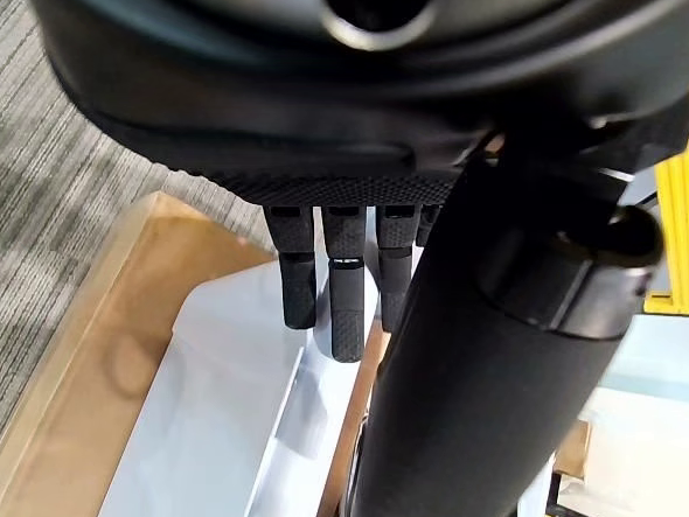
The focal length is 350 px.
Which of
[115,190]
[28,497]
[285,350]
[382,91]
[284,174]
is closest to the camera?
[382,91]

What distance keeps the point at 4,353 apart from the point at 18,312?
4.9cm

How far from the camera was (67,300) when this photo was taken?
47.4 cm

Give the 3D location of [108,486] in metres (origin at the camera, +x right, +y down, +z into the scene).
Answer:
(-0.229, 0.221, 0.348)

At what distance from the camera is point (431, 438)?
0.224 feet

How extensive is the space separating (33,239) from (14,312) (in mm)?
88

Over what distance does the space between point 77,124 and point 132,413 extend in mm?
372

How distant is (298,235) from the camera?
144 millimetres

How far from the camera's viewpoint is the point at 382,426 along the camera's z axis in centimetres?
7.7

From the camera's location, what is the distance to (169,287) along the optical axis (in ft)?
1.338

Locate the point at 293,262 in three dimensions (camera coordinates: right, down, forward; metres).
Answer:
(-0.022, 0.002, 0.156)

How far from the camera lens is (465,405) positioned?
0.204ft

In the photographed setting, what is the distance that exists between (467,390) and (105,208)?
0.561 meters

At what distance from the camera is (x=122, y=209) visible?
510mm

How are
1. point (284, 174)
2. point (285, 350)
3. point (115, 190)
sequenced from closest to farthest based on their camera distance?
point (284, 174) → point (285, 350) → point (115, 190)

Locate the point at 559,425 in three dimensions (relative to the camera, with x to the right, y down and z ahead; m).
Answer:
(0.040, 0.031, 0.061)

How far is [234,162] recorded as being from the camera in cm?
6.6

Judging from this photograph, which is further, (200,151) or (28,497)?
(28,497)

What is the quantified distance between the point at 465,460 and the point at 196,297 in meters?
0.378

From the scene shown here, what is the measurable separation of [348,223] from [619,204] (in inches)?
4.18

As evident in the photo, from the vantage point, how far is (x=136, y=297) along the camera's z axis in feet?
1.265
